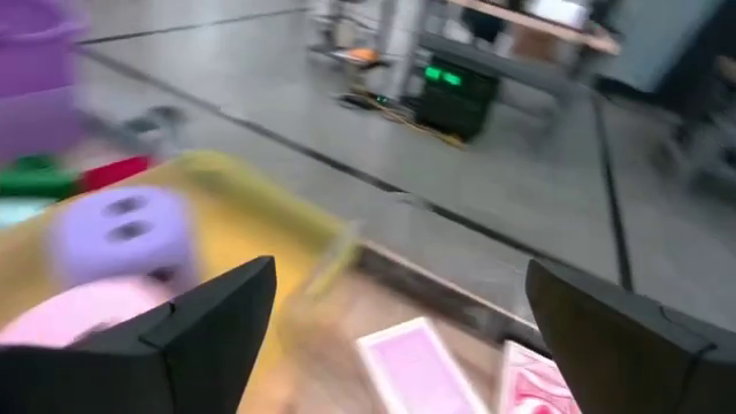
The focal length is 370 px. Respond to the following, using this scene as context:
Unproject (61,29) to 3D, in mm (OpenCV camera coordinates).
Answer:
(-282, -164, 342)

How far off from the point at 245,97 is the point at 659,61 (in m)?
4.28

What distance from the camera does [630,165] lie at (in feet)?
10.12

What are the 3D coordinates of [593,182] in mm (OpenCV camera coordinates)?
(1618, -184, 2678)

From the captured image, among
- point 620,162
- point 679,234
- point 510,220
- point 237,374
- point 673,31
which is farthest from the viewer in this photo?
point 673,31

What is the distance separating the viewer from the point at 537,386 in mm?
288

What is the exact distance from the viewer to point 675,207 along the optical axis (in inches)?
104.04

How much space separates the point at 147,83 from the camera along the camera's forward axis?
96.36 inches

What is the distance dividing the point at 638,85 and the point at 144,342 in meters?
5.32

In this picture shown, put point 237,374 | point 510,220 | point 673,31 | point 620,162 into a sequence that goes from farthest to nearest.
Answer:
point 673,31, point 620,162, point 510,220, point 237,374

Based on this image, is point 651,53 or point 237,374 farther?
point 651,53

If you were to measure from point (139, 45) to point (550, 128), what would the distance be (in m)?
3.33

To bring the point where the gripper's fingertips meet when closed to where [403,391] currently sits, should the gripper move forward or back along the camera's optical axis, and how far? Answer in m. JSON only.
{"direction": "forward", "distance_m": 0.155}

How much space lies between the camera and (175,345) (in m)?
0.06

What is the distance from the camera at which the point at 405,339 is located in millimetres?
297

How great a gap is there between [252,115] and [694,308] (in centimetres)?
262.6

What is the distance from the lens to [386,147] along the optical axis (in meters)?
2.41

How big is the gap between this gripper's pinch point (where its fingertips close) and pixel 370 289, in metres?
0.26

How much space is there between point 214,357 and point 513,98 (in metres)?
3.96

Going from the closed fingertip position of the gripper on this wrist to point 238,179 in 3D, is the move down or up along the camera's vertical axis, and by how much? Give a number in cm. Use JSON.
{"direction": "up", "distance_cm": 4.7}

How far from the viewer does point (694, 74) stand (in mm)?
3823

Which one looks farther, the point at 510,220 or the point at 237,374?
the point at 510,220

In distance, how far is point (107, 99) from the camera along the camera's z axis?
0.45 meters

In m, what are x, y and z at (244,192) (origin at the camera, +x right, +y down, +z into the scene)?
(-0.129, -0.016, 0.388)

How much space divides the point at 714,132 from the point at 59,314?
354.1cm

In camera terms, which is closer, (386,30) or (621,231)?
(621,231)

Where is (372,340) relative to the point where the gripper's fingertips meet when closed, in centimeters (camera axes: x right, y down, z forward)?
(-0.8, 8.5, 18.2)
